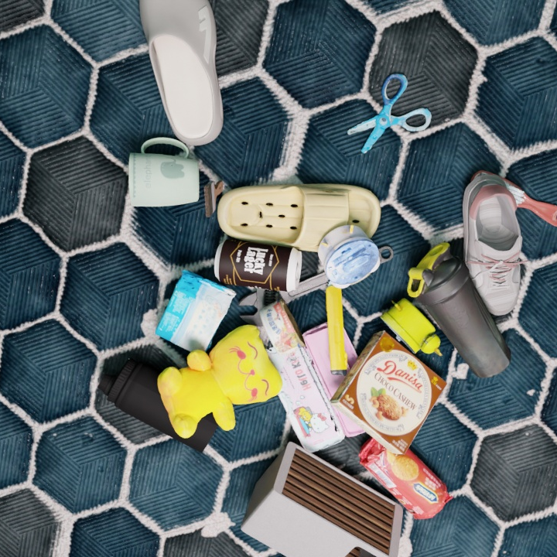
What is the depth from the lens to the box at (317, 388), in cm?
119.1
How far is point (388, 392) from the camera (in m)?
1.131
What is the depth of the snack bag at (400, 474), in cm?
120.2
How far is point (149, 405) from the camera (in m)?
1.124
